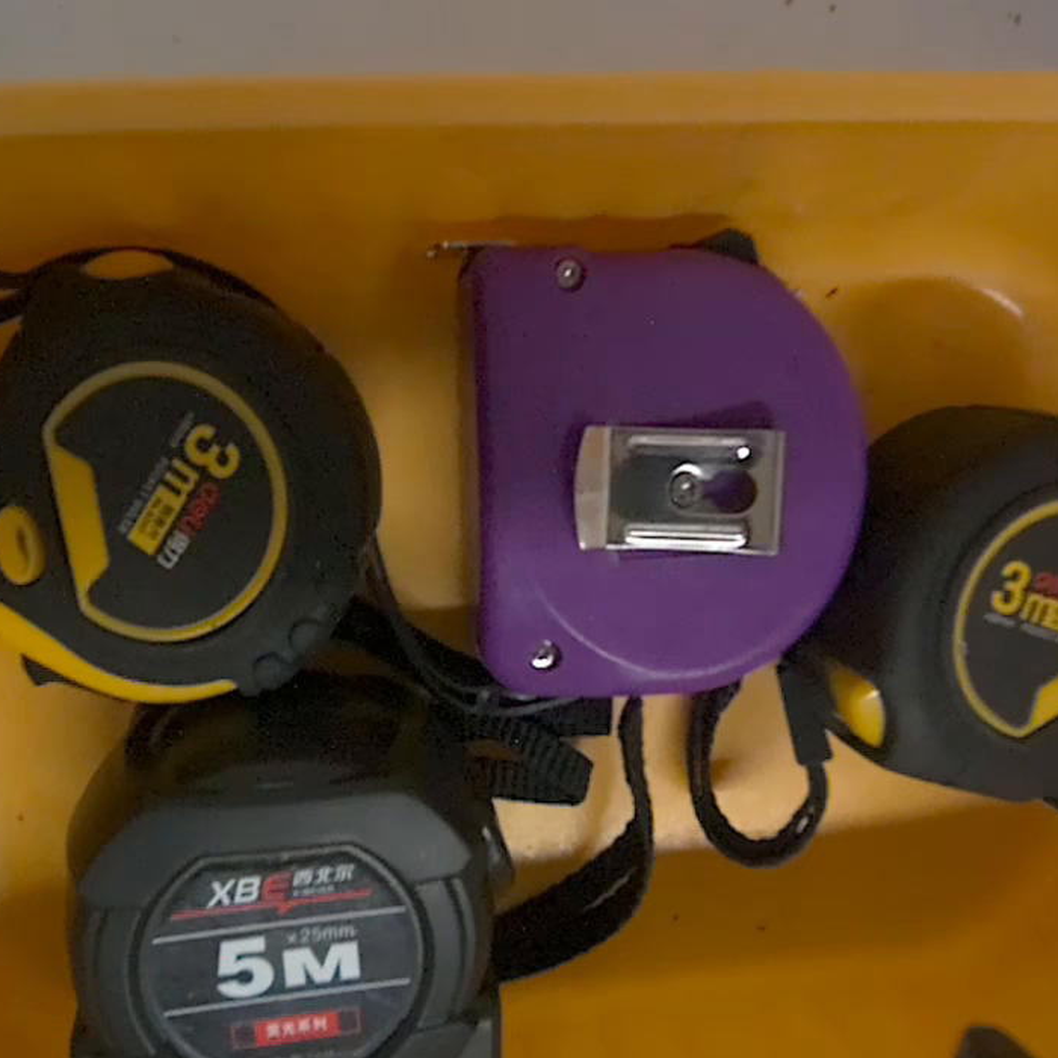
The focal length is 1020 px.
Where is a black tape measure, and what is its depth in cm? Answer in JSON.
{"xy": [145, 534], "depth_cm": 15.0}
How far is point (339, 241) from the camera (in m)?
0.173
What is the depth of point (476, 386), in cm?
16.4
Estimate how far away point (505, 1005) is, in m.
0.197
